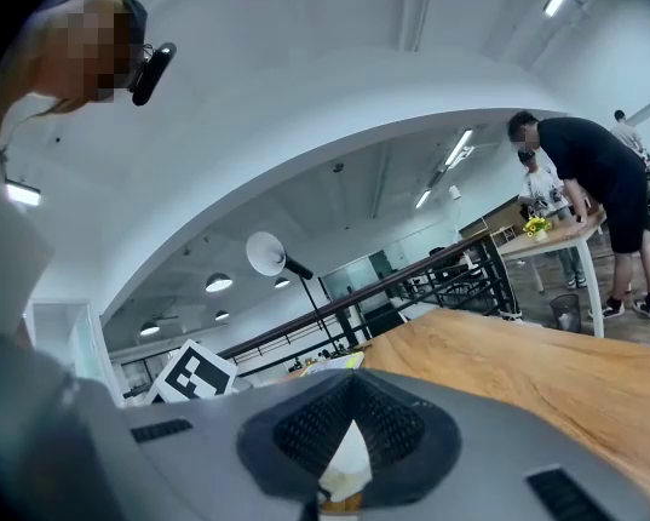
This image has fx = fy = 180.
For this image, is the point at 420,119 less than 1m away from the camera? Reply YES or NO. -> NO.
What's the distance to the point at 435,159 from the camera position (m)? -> 4.13m, roughly.
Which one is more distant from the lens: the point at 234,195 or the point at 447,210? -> The point at 447,210 is further.
